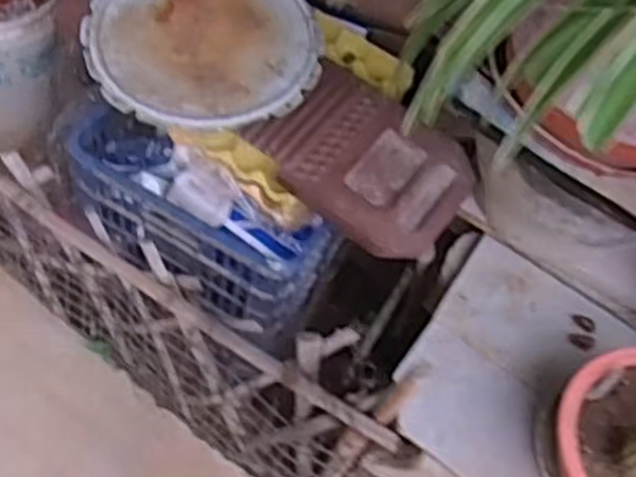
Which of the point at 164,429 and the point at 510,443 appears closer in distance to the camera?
the point at 510,443

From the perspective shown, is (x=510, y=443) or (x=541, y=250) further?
(x=541, y=250)

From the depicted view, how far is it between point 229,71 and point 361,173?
21.2cm

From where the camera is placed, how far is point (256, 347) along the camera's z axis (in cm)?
98.7

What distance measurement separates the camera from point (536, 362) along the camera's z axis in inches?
39.39

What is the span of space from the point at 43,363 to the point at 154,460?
0.794 feet

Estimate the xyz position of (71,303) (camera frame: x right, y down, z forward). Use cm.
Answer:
(-40.4, 10.7, 129.1)

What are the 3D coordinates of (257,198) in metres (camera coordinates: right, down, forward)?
(-0.077, -0.050, 1.001)

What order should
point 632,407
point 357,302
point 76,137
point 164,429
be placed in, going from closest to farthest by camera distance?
point 632,407
point 76,137
point 164,429
point 357,302

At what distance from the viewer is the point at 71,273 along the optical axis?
1211 millimetres

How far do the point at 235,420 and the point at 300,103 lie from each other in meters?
0.476

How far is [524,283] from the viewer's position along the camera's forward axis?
1.048 m

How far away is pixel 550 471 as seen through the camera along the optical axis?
0.928 meters

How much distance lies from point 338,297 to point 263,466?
1.019ft

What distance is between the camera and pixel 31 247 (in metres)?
1.231

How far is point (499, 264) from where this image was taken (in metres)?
1.057

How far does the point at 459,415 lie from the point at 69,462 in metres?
0.644

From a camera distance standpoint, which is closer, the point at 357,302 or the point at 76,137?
the point at 76,137

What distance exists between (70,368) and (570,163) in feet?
2.773

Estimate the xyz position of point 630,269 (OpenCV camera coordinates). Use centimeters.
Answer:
(37.5, 3.5, 105.0)

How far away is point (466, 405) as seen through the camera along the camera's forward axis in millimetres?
958

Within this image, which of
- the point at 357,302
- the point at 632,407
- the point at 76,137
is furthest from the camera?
the point at 357,302

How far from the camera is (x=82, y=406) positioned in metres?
1.290
